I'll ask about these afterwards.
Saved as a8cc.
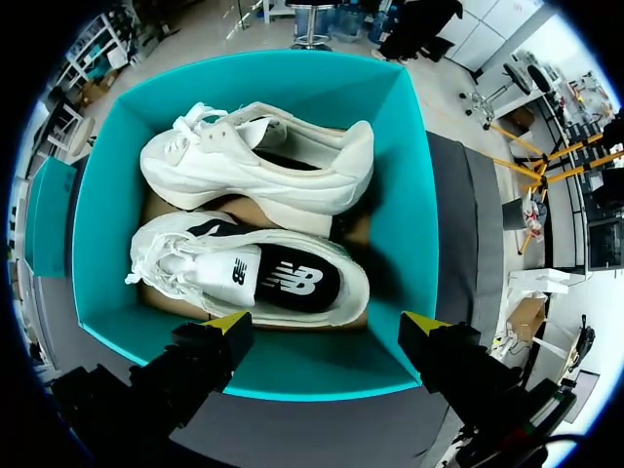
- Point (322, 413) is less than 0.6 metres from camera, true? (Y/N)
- Y
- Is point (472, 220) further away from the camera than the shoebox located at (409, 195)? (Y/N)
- Y
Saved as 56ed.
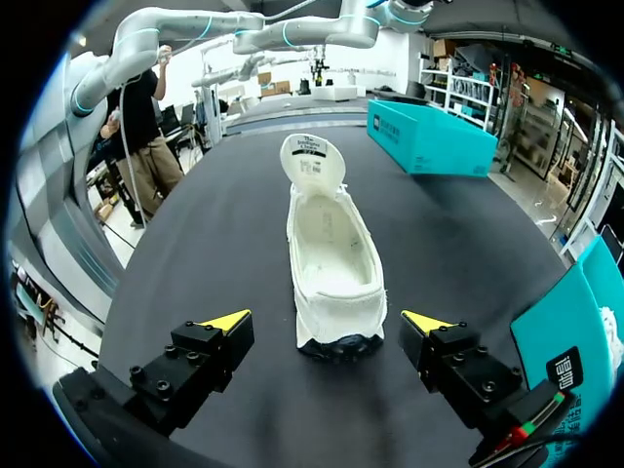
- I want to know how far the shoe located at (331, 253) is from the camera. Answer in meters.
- 0.235 metres
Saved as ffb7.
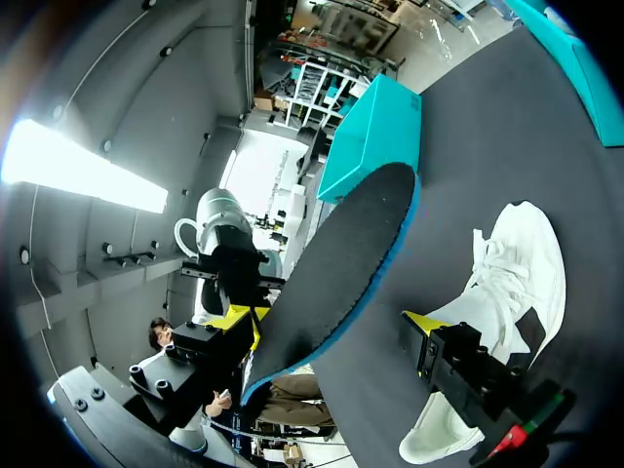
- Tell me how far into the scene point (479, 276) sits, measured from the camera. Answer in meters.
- 0.140 metres
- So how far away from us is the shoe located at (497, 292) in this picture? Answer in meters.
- 0.116 metres
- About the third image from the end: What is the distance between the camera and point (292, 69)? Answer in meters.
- 0.154 metres
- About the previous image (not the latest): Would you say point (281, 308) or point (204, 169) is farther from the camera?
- Point (204, 169)
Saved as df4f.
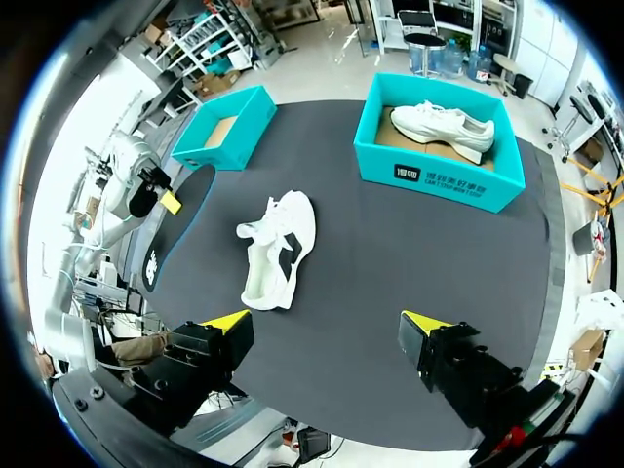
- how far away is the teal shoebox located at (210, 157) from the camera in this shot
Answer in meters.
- 0.573 metres
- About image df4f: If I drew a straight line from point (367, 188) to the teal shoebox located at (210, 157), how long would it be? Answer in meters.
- 0.525 metres
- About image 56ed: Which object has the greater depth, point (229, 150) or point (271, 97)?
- Point (271, 97)
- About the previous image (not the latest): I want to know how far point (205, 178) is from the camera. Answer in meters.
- 4.156 metres
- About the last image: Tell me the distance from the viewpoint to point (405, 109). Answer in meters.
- 0.444 metres
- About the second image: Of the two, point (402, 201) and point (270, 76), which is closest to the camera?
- Point (402, 201)
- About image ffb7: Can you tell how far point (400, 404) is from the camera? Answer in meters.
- 0.262 metres
